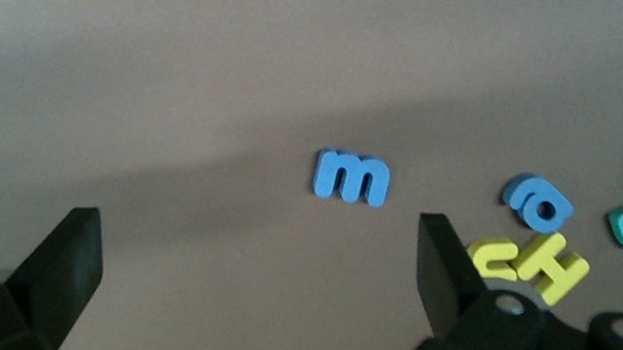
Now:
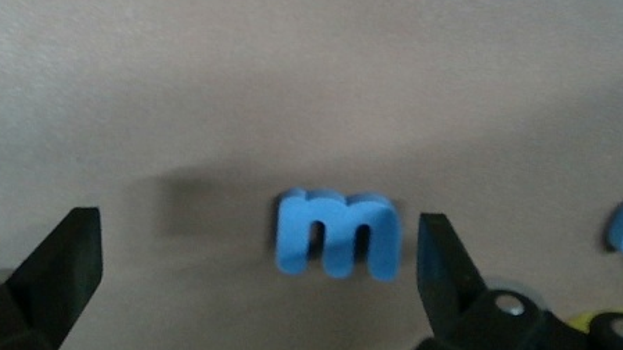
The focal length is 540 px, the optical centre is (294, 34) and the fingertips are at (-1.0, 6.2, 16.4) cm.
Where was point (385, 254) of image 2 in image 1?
[378, 191]
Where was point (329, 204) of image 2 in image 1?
[350, 159]
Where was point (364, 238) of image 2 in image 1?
[367, 180]
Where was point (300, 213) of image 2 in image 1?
[332, 162]
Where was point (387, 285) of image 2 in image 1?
[375, 210]
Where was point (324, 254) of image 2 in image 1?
[343, 188]
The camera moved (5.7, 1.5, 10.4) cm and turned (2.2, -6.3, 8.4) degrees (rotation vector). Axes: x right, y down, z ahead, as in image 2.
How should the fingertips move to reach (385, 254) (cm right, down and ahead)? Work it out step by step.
Same point in image 1: (378, 191)
Lens distortion: small
With the camera's turn undone = (378, 191) rotated by (-2.2, 6.3, -8.4) degrees = (466, 199)
Disparity in x = 466 - 385 = 81 px
Pixels from centre = 466 - 294 = 172 px
Depth = (focal length × move right - pixels from centre × move ahead) / disparity = (540 × 5.7 - 172 × 10.4) / 81 = (3078 - 1788.8) / 81 = 1289.2 / 81 = 15.9 cm
Right of the camera = (x - centre x) × depth / focal length = (385 - 294) × 15.9 / 540 = 2.7 cm
Down from the camera = (y - centre y) × depth / focal length = (254 - 34) × 15.9 / 540 = 6.5 cm
Offset = (right, down, depth) - fingertips = (2.7, 6.5, 15.9) - (-1.0, 6.2, 16.4) = (3.7, 0.3, -0.5) cm
Is that point where the fingertips would close? maybe
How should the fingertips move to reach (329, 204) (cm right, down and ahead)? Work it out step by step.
Same point in image 1: (350, 159)
Lens distortion: small
With the camera's turn undone = (350, 159) rotated by (-2.2, 6.3, -8.4) degrees = (431, 169)
Disparity in x = 431 - 329 = 102 px
Pixels from centre = 431 - 294 = 137 px
Depth = (focal length × move right - pixels from centre × move ahead) / disparity = (540 × 5.7 - 137 × 10.4) / 102 = (3078 - 1424.8) / 102 = 1653.2 / 102 = 16.2 cm
Right of the camera = (x - centre x) × depth / focal length = (329 - 294) × 16.2 / 540 = 1.1 cm
Down from the camera = (y - centre y) × depth / focal length = (204 - 34) × 16.2 / 540 = 5.1 cm
Offset = (right, down, depth) - fingertips = (1.1, 5.1, 16.2) - (-1.0, 6.2, 16.4) = (2.1, -1.1, -0.2) cm
Is that point where the fingertips would close? maybe
